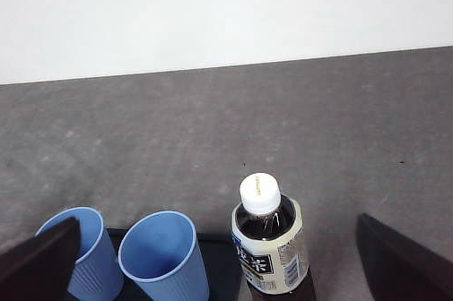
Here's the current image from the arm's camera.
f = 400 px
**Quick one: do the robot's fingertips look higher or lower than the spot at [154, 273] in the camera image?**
The robot's fingertips are higher in the camera image.

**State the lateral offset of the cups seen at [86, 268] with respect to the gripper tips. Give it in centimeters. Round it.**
14 cm left.

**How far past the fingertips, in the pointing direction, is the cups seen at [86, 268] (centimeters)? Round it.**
Approximately 25 cm.

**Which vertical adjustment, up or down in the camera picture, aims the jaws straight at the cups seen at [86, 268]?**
Head down to aim at the cups seen at [86, 268].

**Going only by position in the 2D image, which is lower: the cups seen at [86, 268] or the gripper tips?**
The cups seen at [86, 268] is lower in the 2D image.

